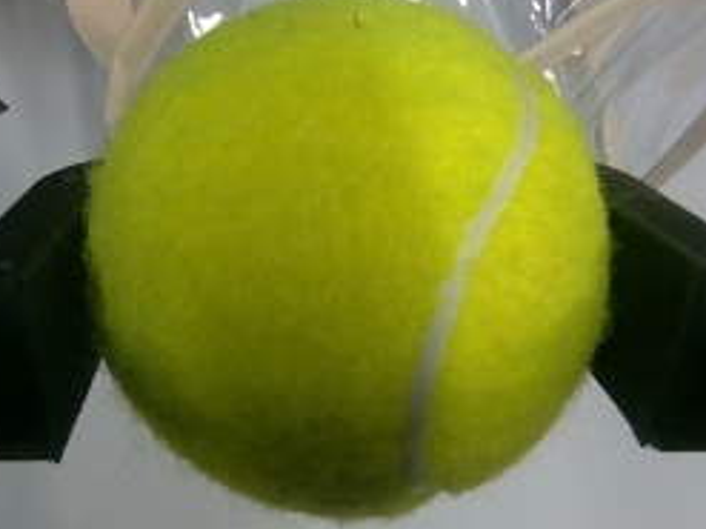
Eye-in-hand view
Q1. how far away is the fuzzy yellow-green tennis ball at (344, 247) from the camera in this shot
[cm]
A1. Its depth is about 6.4 centimetres.

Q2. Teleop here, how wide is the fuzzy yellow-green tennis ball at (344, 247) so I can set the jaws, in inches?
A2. Somewhere near 2.6 inches.

